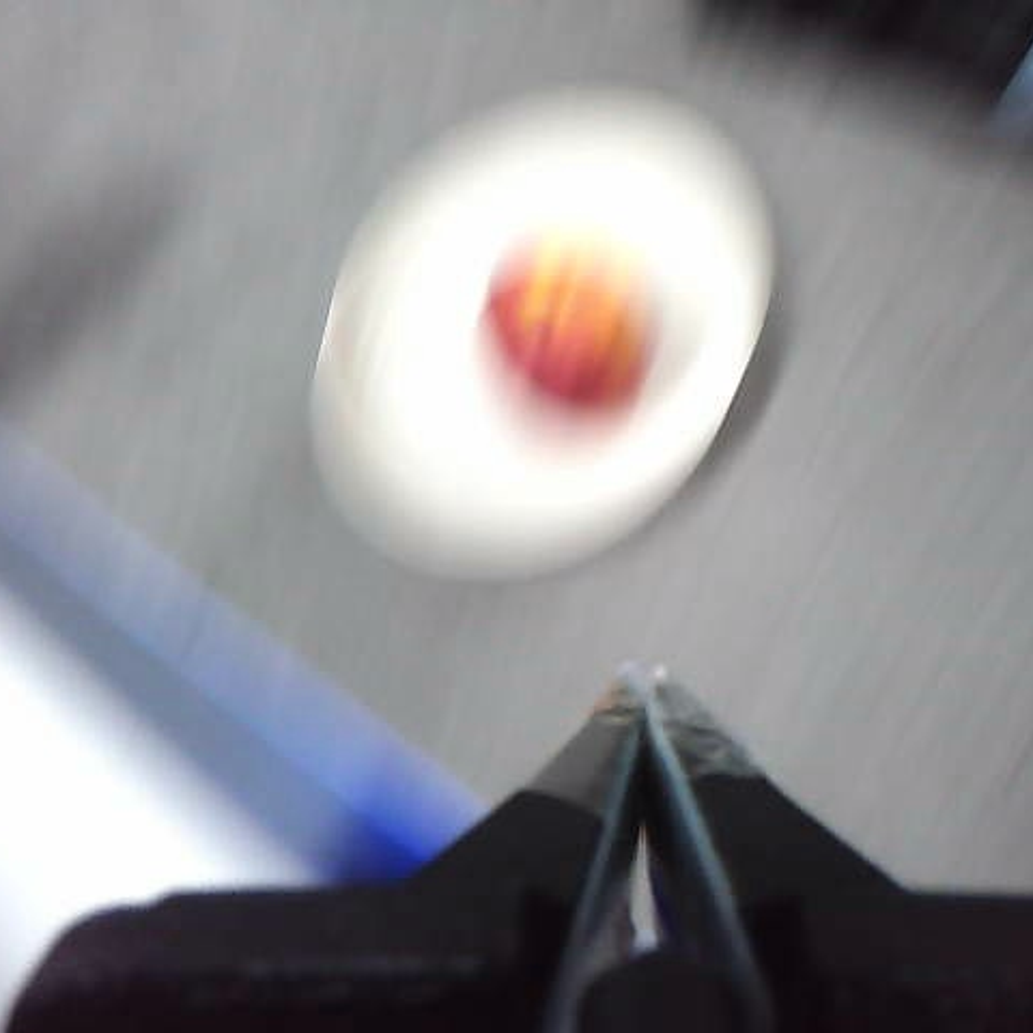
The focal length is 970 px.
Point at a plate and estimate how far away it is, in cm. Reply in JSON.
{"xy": [455, 461], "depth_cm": 45.2}
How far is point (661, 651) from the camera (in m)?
0.399
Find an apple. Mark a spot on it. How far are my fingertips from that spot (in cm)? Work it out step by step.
Where the fingertips would meet: pixel (644, 700), depth ≈ 13.4 cm
Apple: pixel (569, 326), depth ≈ 40.4 cm
Forward = object depth − fingertip depth = 40.4 − 13.4 = 27.0 cm
Right of the fingertips ≈ -3.2 cm
Down from the fingertips ≈ -10.4 cm
Distance = √(forward² + right² + down²) = √(27.0² + (-3.2)² + (-10.4)²) = 29.1 cm
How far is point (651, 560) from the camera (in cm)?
41.7
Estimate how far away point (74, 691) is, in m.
0.431
